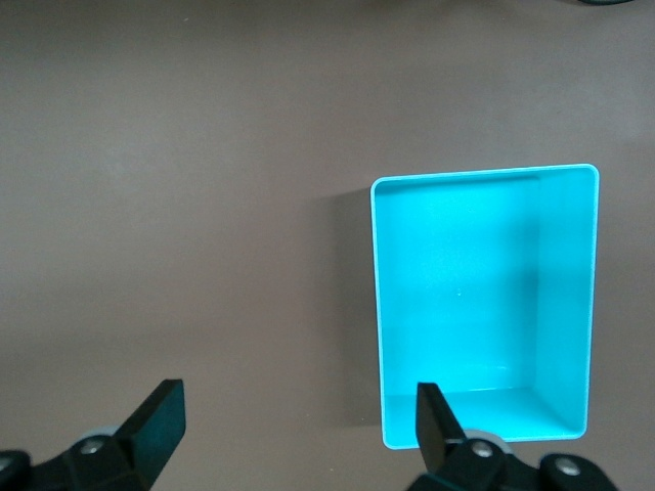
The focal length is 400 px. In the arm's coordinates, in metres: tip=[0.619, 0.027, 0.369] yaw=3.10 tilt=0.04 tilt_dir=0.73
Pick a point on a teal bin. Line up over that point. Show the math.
Teal bin: at (485, 253)
Going straight down, the gripper lands at: (326, 252)
Gap right in the image ~ 0.212 m
Gap up in the image ~ -0.003 m
Image right, in the arm's axes = (cos(yaw), sin(yaw)) = (cos(3.10), sin(3.10)) = (-0.999, 0.042)
Image up, in the arm's axes = (-sin(yaw), cos(yaw)) = (-0.042, -0.999)
Move = gap right * image right + gap up * image up = 0.212 * (-0.999, 0.042) + (-0.003) * (-0.042, -0.999) = (-0.212, 0.012) m
Target = tip + move = (0.619, 0.027) + (-0.212, 0.012) = (0.407, 0.039) m
Distance to move = sqrt((-0.212)**2 + 0.012**2) = 0.212 m
Lined up to begin with (within 0.02 m)? 0.212 >= 0.02, so no
